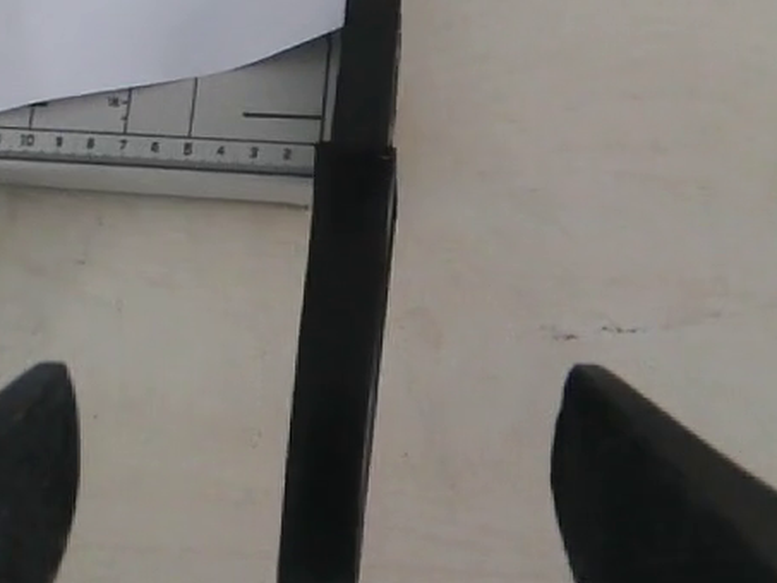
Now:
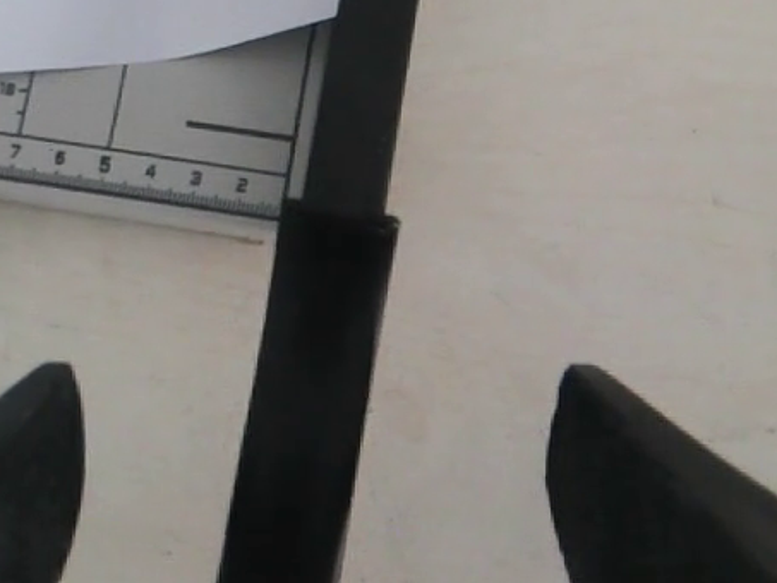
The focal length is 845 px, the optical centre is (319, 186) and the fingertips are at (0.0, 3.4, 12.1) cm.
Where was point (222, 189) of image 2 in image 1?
[273, 158]
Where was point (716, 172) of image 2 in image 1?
[654, 122]
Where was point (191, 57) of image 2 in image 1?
[242, 68]
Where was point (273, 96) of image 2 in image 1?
[305, 91]
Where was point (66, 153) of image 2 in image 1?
[159, 143]
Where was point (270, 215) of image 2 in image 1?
[308, 173]
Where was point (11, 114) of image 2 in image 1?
[117, 119]
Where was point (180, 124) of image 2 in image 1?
[239, 115]
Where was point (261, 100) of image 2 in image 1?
[297, 94]
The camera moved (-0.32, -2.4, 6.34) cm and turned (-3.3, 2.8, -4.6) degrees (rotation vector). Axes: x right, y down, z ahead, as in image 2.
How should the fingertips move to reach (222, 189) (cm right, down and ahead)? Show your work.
In image 1: (273, 158)
Lens distortion: small
Corrected for the turn = (273, 158) rotated by (3.3, -2.8, 4.6) degrees = (236, 104)
Disparity in y = 104 - 189 = -85 px
Pixels from centre = 104 - 186 = -82 px
Depth = (focal length × move down - pixels from centre × move ahead) / disparity = (845 × (-2.4) - (-82) × 6.34) / (-85) = (-2028 - (-519.88)) / (-85) = -1508.12 / (-85) = 17.7 cm
Right of the camera = (x - centre x) × depth / focal length = (222 - 319) × 17.7 / 845 = -2.0 cm
Down from the camera = (y - centre y) × depth / focal length = (189 - 186) × 17.7 / 845 = 0.1 cm
From the fingertips = (right, down, depth) - fingertips = (-2.0, 0.1, 17.7) - (0.0, 3.4, 12.1) = (-2.0, -3.3, 5.6) cm
Between the fingers? no
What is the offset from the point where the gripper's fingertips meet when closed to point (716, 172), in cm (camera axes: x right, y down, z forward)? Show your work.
In image 1: (654, 122)
Lens distortion: small
Corrected for the turn = (654, 122) rotated by (3.3, -2.8, 4.6) degrees = (615, 100)
Disparity in x = 615 - 716 = -101 px
Pixels from centre = 615 - 319 = 296 px
Depth = (focal length × move right - pixels from centre × move ahead) / disparity = (845 × (-0.32) - 296 × 6.34) / (-101) = (-270.4 - 1876.64) / (-101) = -2147.04 / (-101) = 21.3 cm
Right of the camera = (x - centre x) × depth / focal length = (716 - 319) × 21.3 / 845 = 10.0 cm
Down from the camera = (y - centre y) × depth / focal length = (172 - 186) × 21.3 / 845 = -0.4 cm
From the fingertips = (right, down, depth) - fingertips = (10.0, -0.4, 21.3) - (0.0, 3.4, 12.1) = (10.0, -3.8, 9.2) cm
Between the fingers? no
